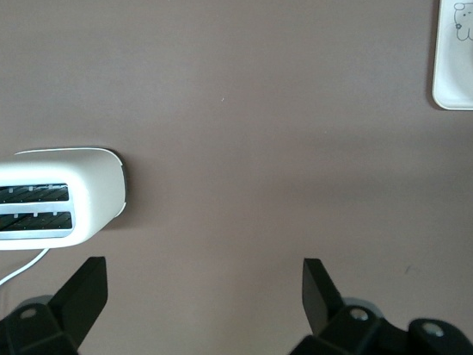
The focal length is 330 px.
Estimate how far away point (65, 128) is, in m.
0.621
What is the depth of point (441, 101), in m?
0.596
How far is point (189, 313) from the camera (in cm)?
66.1
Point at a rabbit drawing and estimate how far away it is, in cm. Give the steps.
Location: (469, 21)
Endpoints: (471, 3), (471, 40)
Size in pixels = 40 - 3 = 37 px
True size ≈ 6.1 cm
Depth = focal length · true size / size in pixels = 330 · 6.1 / 37 = 54.4 cm
